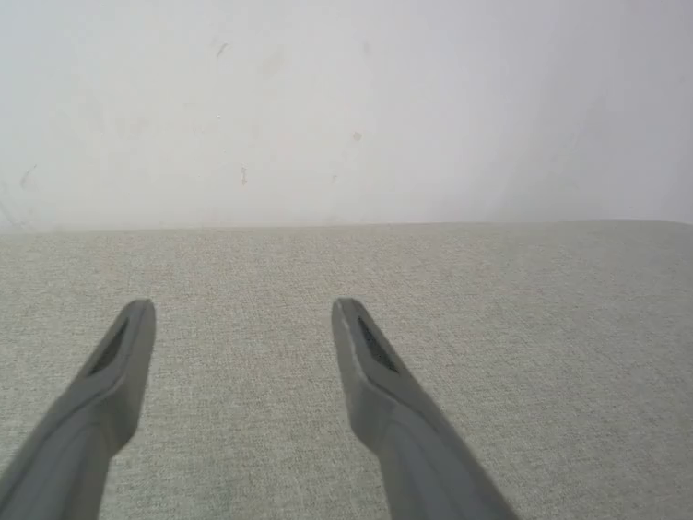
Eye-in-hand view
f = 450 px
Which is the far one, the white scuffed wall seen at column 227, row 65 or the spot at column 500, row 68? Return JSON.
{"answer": "spot at column 500, row 68"}
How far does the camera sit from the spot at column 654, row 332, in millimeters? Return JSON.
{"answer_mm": 321}
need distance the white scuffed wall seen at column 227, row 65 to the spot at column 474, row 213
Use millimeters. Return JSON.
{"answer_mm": 371}
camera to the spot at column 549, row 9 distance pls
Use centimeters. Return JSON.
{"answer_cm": 50.8}
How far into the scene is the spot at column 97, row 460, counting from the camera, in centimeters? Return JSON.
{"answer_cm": 6.8}
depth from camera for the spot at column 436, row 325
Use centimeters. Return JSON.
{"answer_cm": 28.2}
